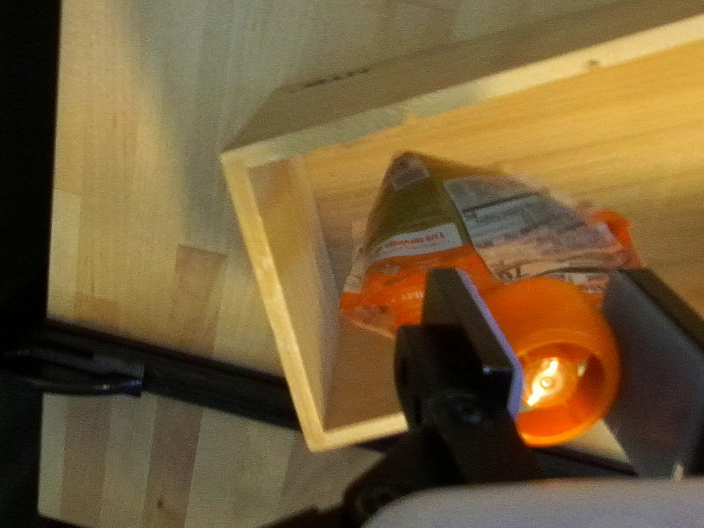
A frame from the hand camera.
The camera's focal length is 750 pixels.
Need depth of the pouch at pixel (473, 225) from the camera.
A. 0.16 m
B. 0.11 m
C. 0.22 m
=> C. 0.22 m
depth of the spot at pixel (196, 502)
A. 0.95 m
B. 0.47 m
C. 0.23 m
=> B. 0.47 m
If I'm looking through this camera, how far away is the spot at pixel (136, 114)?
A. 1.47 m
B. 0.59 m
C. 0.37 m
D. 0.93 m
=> C. 0.37 m
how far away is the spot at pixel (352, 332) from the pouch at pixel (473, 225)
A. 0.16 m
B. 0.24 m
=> A. 0.16 m
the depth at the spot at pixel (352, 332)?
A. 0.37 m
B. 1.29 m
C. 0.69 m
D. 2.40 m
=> A. 0.37 m
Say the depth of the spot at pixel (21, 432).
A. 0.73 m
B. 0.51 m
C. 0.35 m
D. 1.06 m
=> A. 0.73 m
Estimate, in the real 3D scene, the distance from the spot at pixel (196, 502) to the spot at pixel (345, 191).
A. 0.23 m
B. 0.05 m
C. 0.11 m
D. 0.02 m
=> A. 0.23 m
